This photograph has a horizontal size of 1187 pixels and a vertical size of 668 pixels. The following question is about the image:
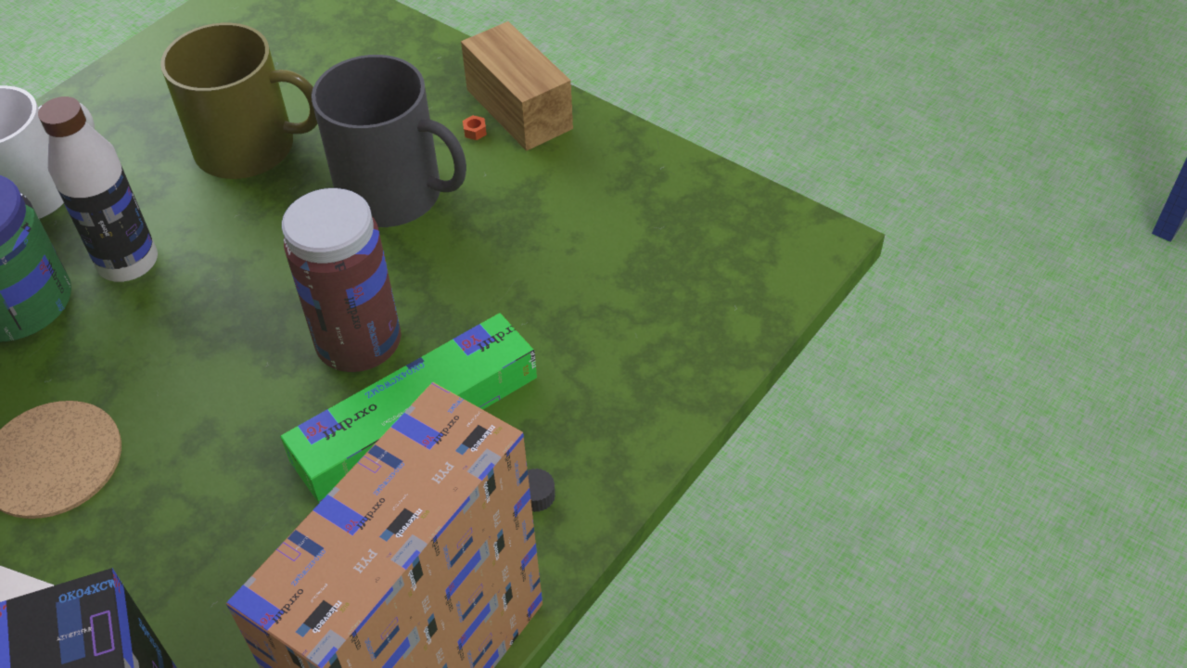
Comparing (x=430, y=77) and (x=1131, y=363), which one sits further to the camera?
(x=1131, y=363)

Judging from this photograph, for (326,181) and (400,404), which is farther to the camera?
(326,181)

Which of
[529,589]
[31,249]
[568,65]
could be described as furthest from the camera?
[568,65]

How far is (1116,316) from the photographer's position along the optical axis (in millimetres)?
1921

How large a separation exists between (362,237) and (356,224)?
10 mm

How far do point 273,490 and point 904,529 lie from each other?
1.039 meters

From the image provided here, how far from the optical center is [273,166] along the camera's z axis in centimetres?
110.6

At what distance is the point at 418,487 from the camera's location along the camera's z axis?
0.659 m

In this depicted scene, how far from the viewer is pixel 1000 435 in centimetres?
178.8

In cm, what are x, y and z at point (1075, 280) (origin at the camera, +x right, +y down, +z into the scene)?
(75.1, -8.3, 196.9)

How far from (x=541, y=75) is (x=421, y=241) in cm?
18.2

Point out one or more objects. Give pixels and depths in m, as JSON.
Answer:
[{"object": "bottle", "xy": [96, 193], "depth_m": 0.953}, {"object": "mug", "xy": [237, 111], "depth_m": 1.046}]

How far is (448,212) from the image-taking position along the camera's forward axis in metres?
1.067

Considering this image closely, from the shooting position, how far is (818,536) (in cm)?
169.2

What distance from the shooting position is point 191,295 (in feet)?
3.328

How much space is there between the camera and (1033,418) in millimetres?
1805

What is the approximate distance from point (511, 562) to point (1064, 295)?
1.441 m

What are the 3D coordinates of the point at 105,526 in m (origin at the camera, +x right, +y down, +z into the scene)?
(-0.340, 0.134, 0.880)
